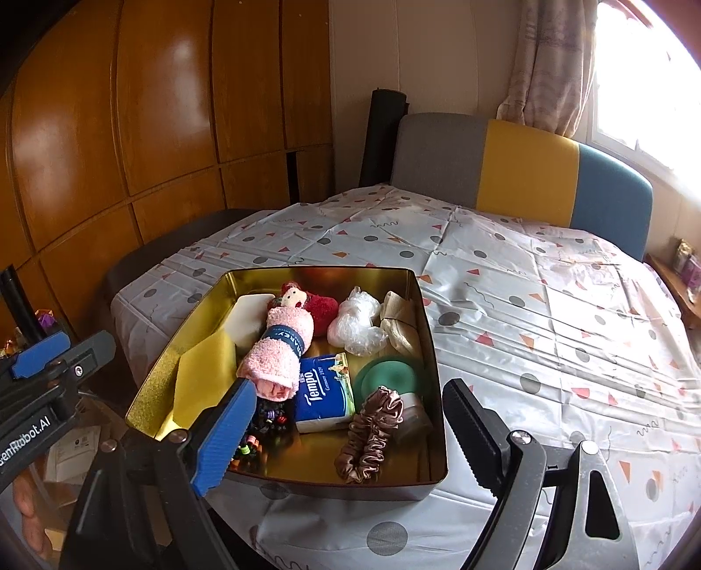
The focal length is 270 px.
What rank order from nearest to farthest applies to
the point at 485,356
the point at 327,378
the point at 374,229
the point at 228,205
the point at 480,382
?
1. the point at 327,378
2. the point at 480,382
3. the point at 485,356
4. the point at 374,229
5. the point at 228,205

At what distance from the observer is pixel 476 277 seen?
0.45m

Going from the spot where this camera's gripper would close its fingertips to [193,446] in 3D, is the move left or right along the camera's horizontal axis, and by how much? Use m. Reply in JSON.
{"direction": "left", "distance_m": 0.048}

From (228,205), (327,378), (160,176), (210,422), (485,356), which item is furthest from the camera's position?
(228,205)

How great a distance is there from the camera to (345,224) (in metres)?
0.63

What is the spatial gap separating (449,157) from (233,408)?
3.602ft

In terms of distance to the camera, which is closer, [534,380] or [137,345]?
[534,380]

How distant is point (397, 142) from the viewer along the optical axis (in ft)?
3.23

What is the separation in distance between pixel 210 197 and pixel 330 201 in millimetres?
486

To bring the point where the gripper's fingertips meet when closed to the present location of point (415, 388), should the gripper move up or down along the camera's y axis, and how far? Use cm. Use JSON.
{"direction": "down", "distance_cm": 3.5}

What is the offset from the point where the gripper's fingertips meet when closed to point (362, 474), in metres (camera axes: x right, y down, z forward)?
(0.010, 0.095, 0.053)

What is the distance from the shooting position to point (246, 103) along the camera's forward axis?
83.3 centimetres

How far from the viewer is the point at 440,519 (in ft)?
0.51

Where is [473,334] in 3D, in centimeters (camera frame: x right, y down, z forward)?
(16.4, 3.7, 32.7)

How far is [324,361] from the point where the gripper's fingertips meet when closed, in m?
0.14

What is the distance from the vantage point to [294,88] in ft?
3.23

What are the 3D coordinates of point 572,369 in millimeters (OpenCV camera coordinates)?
(309, 87, 268)

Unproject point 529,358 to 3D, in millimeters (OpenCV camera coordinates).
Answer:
(236, 68, 290)

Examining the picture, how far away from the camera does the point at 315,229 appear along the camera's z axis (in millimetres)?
627

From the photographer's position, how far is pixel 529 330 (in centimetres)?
33.1

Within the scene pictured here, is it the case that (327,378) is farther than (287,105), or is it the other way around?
(287,105)

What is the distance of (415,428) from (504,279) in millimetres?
371

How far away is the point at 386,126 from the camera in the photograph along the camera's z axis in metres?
1.03

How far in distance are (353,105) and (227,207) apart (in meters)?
0.91

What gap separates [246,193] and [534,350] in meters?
1.17

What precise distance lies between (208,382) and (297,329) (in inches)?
4.09

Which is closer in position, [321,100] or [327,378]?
[327,378]
